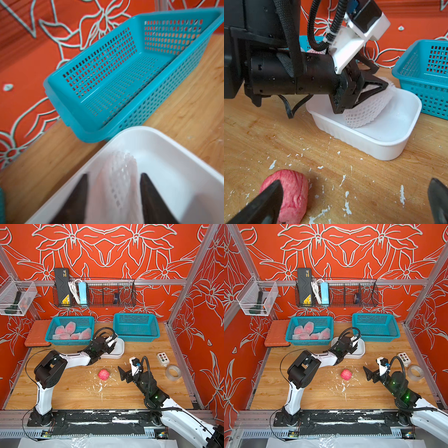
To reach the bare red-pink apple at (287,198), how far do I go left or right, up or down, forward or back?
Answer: 9.3 cm left; 11.0 cm down; 6.3 cm forward
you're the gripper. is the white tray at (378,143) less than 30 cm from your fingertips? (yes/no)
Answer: yes
